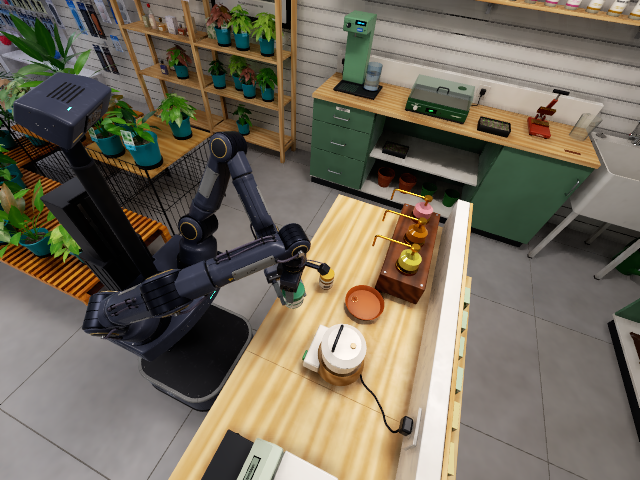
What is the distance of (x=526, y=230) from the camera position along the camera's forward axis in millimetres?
2332

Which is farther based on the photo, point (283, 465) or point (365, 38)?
point (365, 38)

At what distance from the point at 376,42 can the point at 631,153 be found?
200.7cm

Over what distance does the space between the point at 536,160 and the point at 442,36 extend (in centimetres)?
111.4

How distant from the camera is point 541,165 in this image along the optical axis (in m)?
1.97

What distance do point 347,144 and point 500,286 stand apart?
1.63m

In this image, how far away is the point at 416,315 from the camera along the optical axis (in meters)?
1.05

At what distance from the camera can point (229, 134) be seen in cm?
89.8

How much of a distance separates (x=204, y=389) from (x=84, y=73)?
168.71 inches

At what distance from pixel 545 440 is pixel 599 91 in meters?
2.25

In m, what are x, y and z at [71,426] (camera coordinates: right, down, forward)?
(-1.249, 0.937, 1.483)

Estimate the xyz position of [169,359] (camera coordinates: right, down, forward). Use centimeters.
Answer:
(-75.9, 60.2, 148.8)

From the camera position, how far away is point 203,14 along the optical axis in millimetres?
2724

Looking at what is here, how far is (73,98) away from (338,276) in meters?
0.89

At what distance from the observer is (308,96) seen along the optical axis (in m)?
2.86

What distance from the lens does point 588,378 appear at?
71.91 inches

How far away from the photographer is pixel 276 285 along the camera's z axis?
0.93m

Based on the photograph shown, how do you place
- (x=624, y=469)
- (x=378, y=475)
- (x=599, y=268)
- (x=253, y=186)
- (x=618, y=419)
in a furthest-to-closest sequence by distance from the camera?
(x=599, y=268), (x=618, y=419), (x=624, y=469), (x=253, y=186), (x=378, y=475)

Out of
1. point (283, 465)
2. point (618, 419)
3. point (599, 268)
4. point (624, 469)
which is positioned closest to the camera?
point (283, 465)

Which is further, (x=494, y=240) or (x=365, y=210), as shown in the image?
(x=494, y=240)

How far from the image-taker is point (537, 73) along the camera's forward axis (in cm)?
208.2

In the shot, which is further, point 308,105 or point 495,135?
point 308,105

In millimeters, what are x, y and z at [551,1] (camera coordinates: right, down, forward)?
(1351, -1391, 1723)
